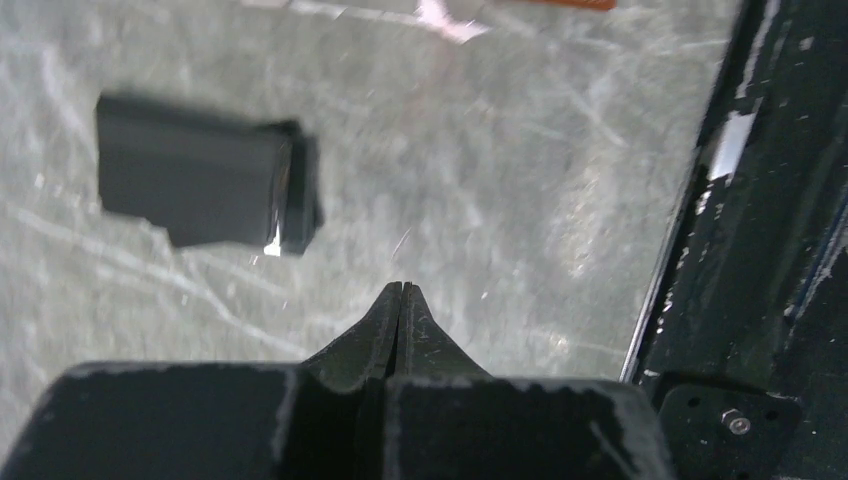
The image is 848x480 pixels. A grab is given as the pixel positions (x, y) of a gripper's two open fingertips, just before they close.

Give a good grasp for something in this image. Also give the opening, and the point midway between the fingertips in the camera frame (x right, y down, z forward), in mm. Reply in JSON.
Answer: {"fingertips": [[156, 83], [168, 259]], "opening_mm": 89, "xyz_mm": [-131, -33, 216]}

